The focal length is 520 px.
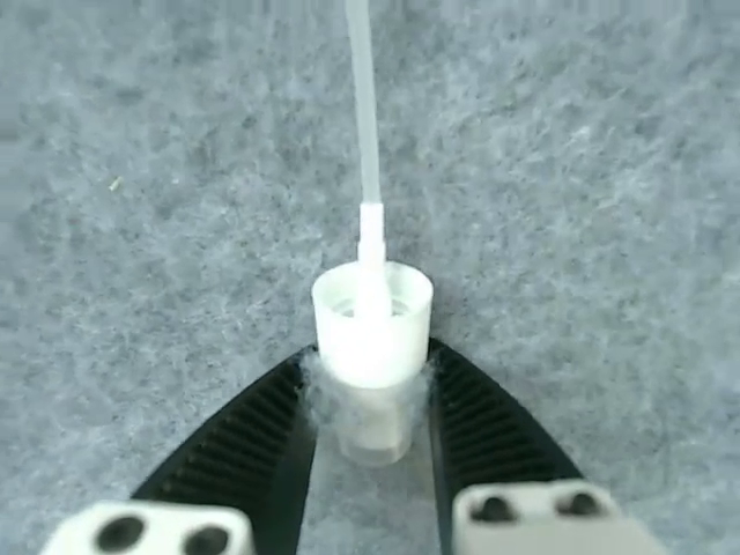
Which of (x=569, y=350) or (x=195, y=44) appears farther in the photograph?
(x=569, y=350)

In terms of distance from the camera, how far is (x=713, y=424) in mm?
129

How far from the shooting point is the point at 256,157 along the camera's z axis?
100 millimetres

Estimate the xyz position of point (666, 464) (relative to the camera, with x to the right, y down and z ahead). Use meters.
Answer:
(0.077, 0.049, 0.136)

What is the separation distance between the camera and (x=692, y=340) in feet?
0.387

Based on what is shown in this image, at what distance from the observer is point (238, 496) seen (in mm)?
86

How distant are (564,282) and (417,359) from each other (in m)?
0.036

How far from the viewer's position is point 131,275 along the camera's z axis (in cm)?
11.3

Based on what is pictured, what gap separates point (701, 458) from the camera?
0.442 ft

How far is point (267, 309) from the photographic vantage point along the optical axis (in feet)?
0.382

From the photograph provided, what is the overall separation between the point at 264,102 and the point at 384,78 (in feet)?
0.073

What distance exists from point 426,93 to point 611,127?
0.114ft

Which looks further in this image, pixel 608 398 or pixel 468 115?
pixel 608 398

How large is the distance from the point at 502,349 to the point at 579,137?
0.049 m

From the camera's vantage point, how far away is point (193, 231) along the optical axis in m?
0.108

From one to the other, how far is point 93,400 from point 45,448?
0.024m

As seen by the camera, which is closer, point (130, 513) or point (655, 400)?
point (130, 513)

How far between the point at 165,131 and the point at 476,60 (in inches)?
2.29

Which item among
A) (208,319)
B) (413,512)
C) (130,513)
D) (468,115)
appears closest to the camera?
(130,513)

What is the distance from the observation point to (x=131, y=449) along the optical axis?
13.8cm

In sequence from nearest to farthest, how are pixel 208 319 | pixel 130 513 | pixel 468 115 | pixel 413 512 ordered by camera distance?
pixel 130 513 → pixel 468 115 → pixel 208 319 → pixel 413 512

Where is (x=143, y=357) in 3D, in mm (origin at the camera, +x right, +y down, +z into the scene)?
(-53, 19, 124)

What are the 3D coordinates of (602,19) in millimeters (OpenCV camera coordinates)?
(39, -43, 88)
